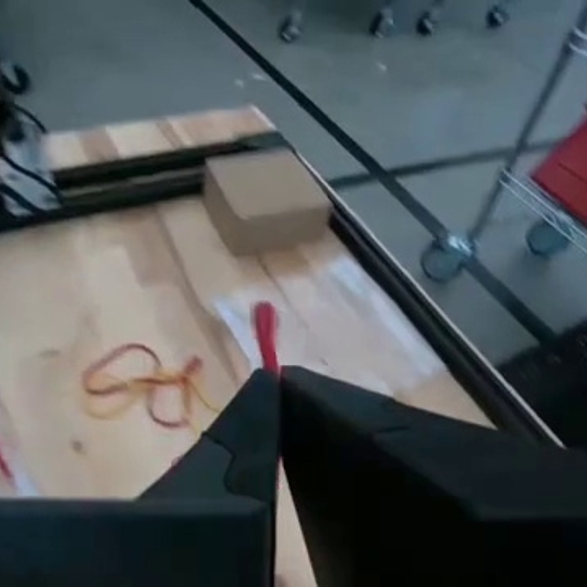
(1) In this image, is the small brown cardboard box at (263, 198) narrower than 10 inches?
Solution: yes
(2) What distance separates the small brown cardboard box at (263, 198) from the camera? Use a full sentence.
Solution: In camera coordinates, the small brown cardboard box at (263, 198) has a depth of 21.5 inches.
